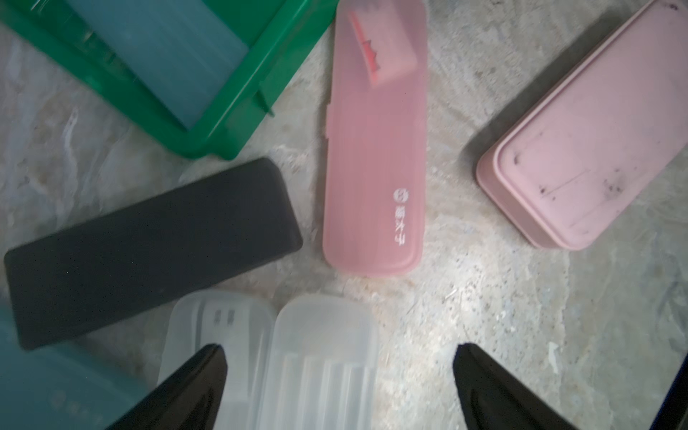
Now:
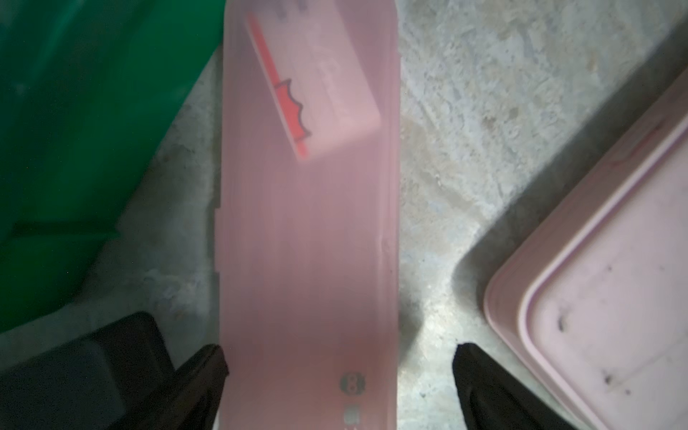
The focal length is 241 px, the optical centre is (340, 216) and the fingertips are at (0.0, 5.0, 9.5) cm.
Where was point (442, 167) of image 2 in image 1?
[451, 97]
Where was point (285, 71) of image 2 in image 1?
[368, 36]
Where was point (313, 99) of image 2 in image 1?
[381, 50]
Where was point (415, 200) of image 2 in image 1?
[435, 115]
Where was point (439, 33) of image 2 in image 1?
[449, 26]
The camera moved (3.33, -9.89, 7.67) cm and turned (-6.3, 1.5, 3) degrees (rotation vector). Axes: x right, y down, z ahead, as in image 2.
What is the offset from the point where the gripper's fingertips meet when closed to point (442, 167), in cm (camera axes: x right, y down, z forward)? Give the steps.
In image 1: (451, 97)
Lens distortion: small, but non-square pixels can throw off triangulation
Depth ≈ 11.8 cm
Right of the camera ≈ 5.0 cm
Down from the camera ≈ -2.2 cm
Offset = (right, down, depth) - fingertips = (5.0, -2.2, 11.8) - (0.0, 5.0, 9.5) = (5.0, -7.2, 2.3) cm
Would closing now pinch that exact spot? no
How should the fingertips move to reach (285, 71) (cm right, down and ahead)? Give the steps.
In image 1: (368, 36)
Lens distortion: small, but non-square pixels can throw off triangulation
Depth ≈ 10.7 cm
Right of the camera ≈ -2.4 cm
Down from the camera ≈ -6.0 cm
Offset = (right, down, depth) - fingertips = (-2.4, -6.0, 10.7) - (0.0, 5.0, 9.5) = (-2.4, -11.0, 1.2) cm
Would closing now pinch that exact spot? no
